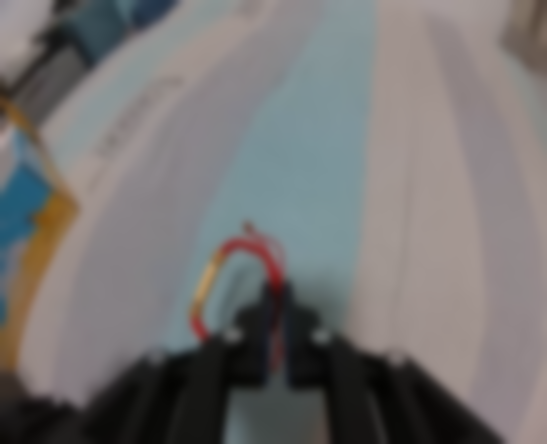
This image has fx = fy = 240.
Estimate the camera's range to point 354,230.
~213 millimetres
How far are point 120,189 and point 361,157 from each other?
~295 millimetres
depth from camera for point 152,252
~217 millimetres
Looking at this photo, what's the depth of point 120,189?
~259 millimetres
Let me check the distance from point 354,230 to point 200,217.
~148 millimetres
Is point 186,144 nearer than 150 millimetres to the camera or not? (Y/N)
N
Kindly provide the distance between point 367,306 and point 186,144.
~273 millimetres
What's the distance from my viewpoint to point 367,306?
~180 millimetres
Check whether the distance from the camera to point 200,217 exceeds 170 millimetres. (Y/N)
Y
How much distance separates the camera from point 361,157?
~253 millimetres
